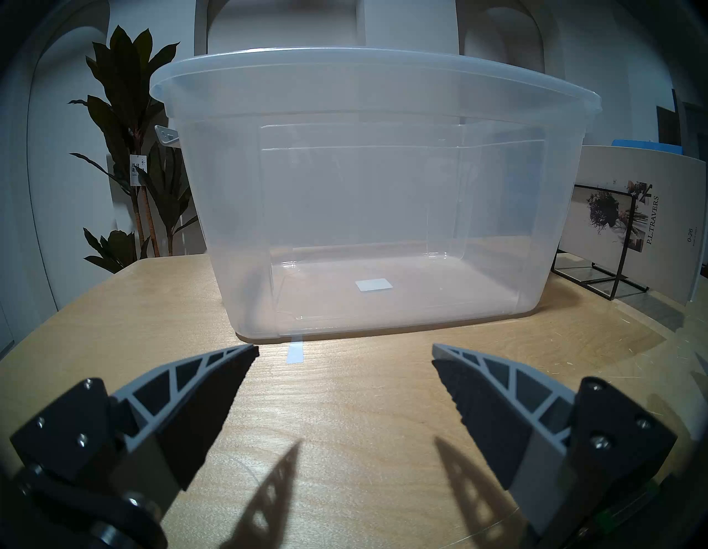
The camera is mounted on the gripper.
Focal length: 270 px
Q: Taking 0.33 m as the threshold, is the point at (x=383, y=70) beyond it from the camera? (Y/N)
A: N
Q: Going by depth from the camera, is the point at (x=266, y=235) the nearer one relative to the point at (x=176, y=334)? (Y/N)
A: Y
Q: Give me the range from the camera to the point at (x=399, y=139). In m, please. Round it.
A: 0.19
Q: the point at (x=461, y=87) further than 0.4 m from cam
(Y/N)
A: N
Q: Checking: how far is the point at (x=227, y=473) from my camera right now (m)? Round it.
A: 0.13
